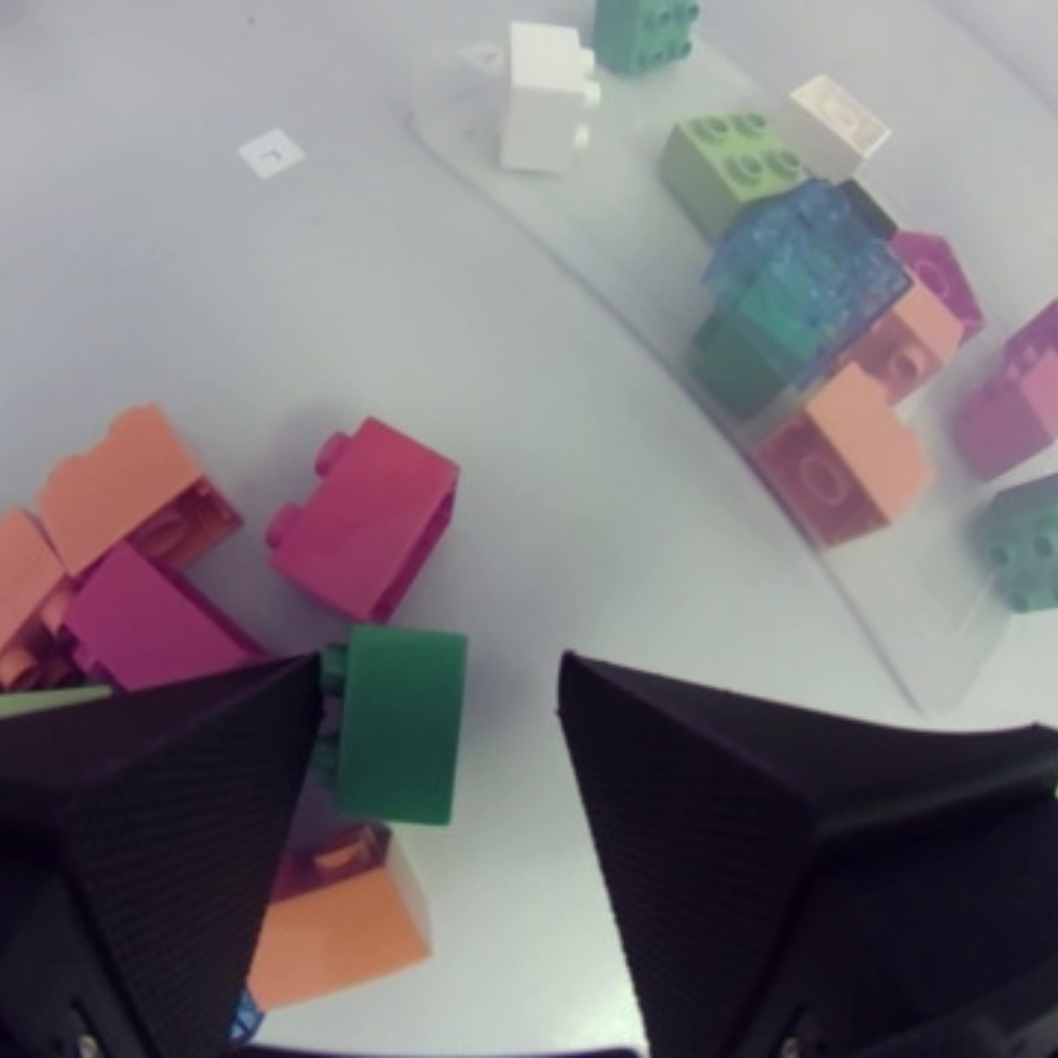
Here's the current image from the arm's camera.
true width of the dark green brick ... 0.7 inches
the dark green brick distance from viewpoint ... 4.0 inches
